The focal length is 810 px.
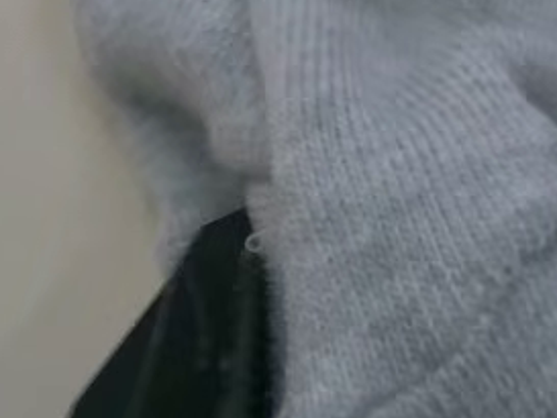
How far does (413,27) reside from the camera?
92 millimetres

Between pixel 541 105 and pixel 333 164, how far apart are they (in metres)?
0.027

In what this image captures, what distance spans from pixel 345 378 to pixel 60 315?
1.59 inches

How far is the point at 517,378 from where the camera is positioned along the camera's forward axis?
6.7 centimetres

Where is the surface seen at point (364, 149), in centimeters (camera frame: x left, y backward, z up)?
(-0.8, -7.7, 0.6)

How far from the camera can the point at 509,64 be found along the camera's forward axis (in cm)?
8.7

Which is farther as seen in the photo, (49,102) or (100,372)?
(49,102)

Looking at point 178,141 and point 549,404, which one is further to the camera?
point 178,141

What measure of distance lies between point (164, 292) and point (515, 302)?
0.102ft

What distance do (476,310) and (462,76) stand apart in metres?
0.027

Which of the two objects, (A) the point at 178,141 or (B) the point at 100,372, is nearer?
(B) the point at 100,372

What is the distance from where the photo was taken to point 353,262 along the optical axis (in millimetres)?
73

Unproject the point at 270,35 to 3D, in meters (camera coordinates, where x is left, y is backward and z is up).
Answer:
(0.001, -0.089, 0.019)

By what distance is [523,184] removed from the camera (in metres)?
0.073

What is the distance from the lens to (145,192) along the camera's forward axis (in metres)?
0.094

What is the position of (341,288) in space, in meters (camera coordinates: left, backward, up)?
(-0.006, -0.072, -0.007)

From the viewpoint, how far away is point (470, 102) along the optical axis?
3.15 inches

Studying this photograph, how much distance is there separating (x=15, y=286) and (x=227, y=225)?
2.9cm

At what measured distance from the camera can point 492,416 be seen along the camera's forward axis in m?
0.066

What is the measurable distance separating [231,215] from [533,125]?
0.033 m

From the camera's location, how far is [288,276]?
0.249 feet
